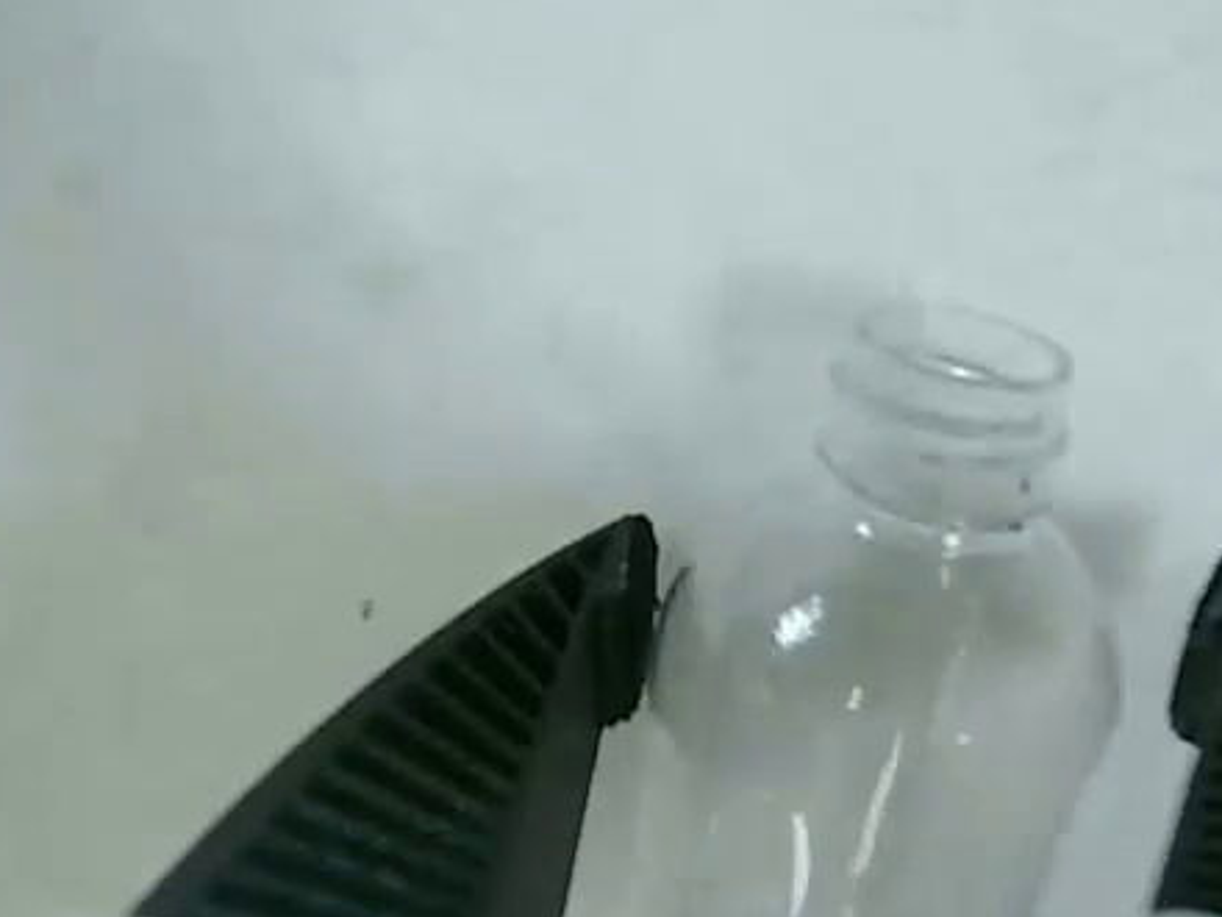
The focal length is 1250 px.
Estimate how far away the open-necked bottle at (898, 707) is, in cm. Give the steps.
True size ~ 4.9 cm
Opposite edges: (659, 699), (1115, 716)
Size in pixels = sqrt((1115 - 659)**2 + (716 - 699)**2) = 456 px
Distance from the camera = focal length * true size / size in pixels = 1250 * 4.9 / 456 = 13.4 cm
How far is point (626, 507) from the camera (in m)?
0.132
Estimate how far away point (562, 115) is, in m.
0.117
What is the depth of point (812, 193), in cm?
11.8
